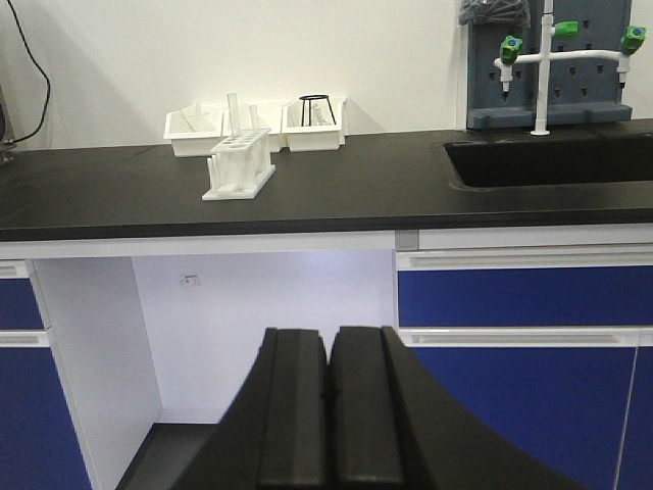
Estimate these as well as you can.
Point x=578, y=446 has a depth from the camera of 0.94 m.
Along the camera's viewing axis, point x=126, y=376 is 1.29 m out.
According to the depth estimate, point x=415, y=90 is 1.47 m from the camera.
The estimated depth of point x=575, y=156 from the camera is 1.26 m.
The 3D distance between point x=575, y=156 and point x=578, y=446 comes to 0.68 m.
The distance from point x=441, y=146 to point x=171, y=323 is 0.85 m.
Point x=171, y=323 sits 1.38 m from the camera.
